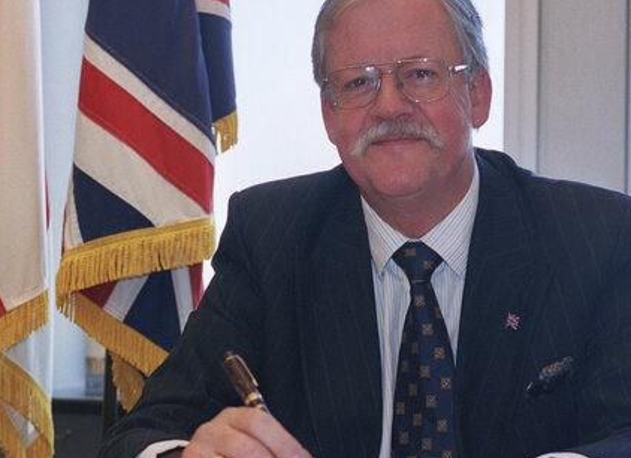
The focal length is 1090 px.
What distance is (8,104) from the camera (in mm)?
2859

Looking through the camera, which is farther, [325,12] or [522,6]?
[522,6]

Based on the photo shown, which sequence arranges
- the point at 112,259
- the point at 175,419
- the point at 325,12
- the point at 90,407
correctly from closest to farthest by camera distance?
1. the point at 175,419
2. the point at 325,12
3. the point at 112,259
4. the point at 90,407

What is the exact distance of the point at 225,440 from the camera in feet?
4.45

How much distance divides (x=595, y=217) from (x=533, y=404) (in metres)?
0.37

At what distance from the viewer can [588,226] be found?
1931mm

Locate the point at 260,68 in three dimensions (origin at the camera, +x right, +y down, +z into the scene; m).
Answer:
(-0.18, -0.52, 3.50)

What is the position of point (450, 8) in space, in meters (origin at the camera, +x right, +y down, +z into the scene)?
(0.25, -0.41, 2.04)

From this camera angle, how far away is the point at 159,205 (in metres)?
2.80

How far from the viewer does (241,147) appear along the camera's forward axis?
3.51 meters

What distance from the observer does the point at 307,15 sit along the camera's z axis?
347 centimetres

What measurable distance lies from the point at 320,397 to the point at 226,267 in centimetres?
35

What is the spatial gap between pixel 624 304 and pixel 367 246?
0.47 m

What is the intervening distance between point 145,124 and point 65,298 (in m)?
0.50

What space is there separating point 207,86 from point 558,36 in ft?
3.41

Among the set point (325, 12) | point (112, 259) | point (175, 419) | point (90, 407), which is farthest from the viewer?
point (90, 407)

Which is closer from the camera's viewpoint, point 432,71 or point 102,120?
point 432,71

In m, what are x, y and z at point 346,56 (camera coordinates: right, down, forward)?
(0.06, -0.32, 2.02)

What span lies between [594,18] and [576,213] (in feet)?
4.36

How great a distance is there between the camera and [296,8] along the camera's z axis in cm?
348

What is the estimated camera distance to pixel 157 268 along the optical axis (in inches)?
110

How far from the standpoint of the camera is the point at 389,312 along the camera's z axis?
6.47 ft

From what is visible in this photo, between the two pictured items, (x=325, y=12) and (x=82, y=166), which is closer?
(x=325, y=12)
